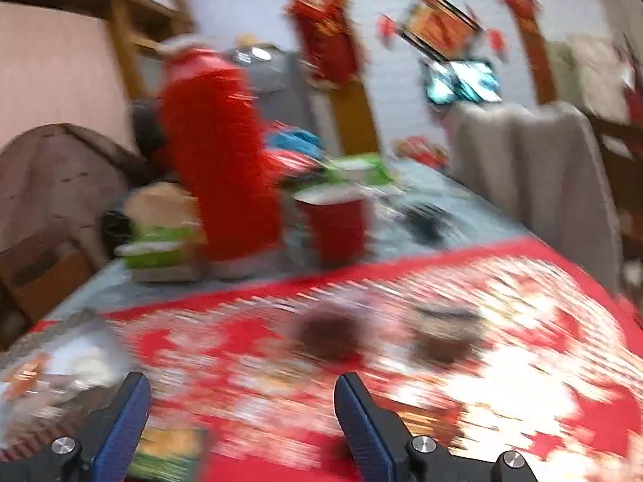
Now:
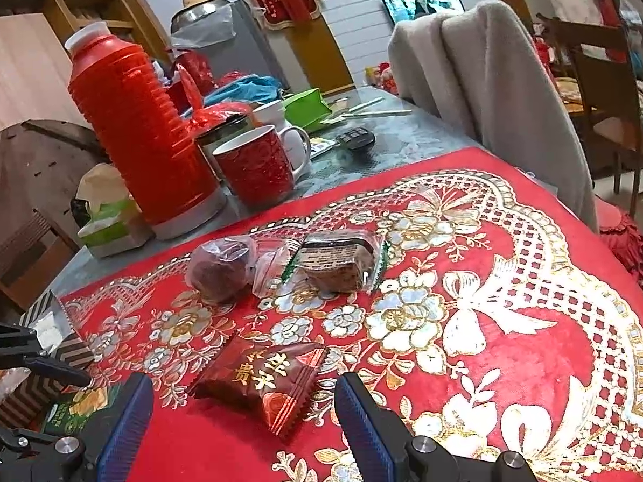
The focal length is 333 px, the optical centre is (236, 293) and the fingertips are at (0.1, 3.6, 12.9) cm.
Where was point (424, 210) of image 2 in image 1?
[506, 293]
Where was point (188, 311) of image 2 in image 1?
[280, 360]
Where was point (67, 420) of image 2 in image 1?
[144, 462]
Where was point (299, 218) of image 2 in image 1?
[384, 282]
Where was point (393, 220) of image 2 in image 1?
[481, 298]
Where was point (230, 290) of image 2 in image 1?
[338, 346]
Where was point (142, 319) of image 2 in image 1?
[218, 360]
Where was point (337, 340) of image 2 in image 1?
[458, 402]
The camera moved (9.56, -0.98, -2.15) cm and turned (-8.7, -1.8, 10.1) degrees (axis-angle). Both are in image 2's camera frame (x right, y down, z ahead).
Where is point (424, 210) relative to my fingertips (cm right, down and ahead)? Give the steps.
In image 1: (506, 293)
Lens distortion: too large to triangulate
Depth ≈ 24.8 cm
Right of the camera ≈ 16.2 cm
Down from the camera ≈ -7.2 cm
From the fingertips = (right, down, depth) - fingertips = (16.2, -7.2, 24.8) - (0.1, 3.6, 12.9) = (16.1, -10.8, 11.9) cm
If I closed now, would that point be between the fingertips? no
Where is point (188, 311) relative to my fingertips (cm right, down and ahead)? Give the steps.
In image 1: (280, 360)
Lens distortion: small
Corrected for the turn = (280, 360) rotated by (8.7, 1.8, -10.1) degrees = (296, 300)
Parallax in x = 296 - 188 = 108 px
Pixels from centre = 296 - 236 = 60 px
Depth = (focal length * move right - pixels from centre * move ahead) / parallax = (333 * 9.56 - 60 * (-2.15)) / 108 = (3183.48 - (-129)) / 108 = 3312.48 / 108 = 30.7 cm
Right of the camera = (x - centre x) * depth / focal length = (188 - 236) * 30.7 / 333 = -4.4 cm
Down from the camera = (y - centre y) * depth / focal length = (311 - 293) * 30.7 / 333 = 1.7 cm
From the fingertips = (right, down, depth) - fingertips = (-4.4, 1.7, 30.7) - (0.1, 3.6, 12.9) = (-4.5, -1.9, 17.8) cm
If I closed now, would that point be between the fingertips? no
